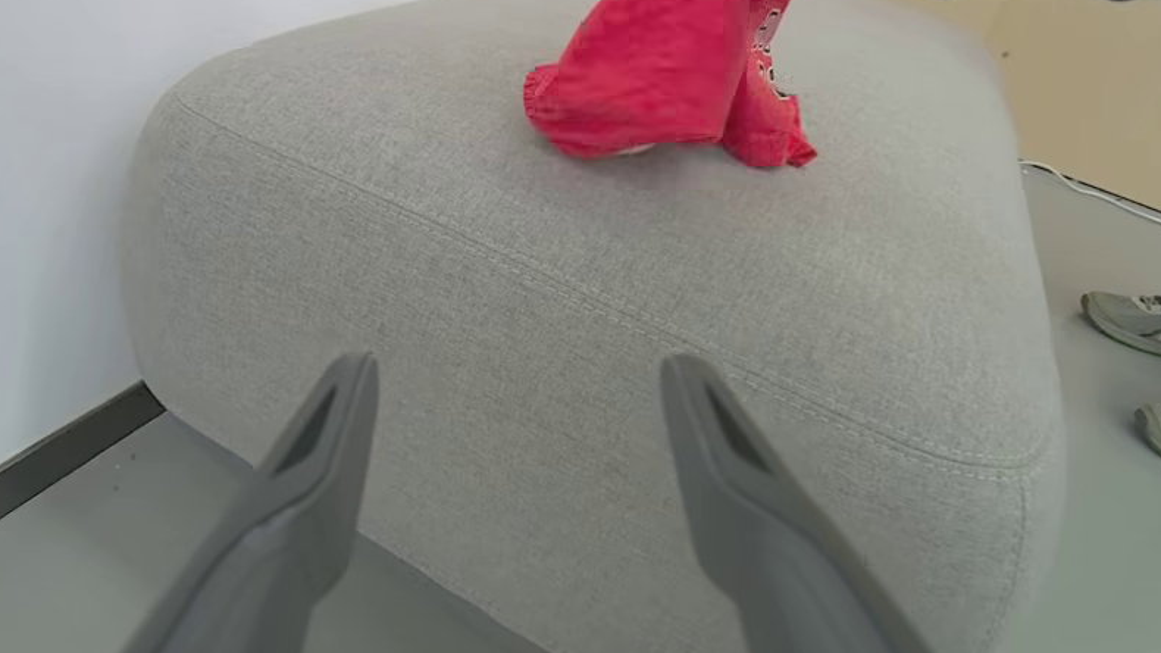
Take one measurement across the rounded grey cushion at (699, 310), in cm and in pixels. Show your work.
True span ≈ 47.8 cm
Endpoints: (263, 42), (1054, 529)
Span in the image = √((1054 − 263)² + (529 − 42)²) = 929 px
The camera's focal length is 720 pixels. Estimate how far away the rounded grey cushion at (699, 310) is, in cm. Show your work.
Depth = focal length × true span ÷ span in the image = 720 × 47.8 ÷ 929 = 37.0 cm
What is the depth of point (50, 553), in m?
0.484
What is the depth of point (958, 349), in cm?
30.8
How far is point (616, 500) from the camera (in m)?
0.320
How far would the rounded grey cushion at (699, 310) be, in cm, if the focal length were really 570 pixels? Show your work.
Depth = focal length × true span ÷ span in the image = 570 × 47.8 ÷ 929 = 29.3 cm
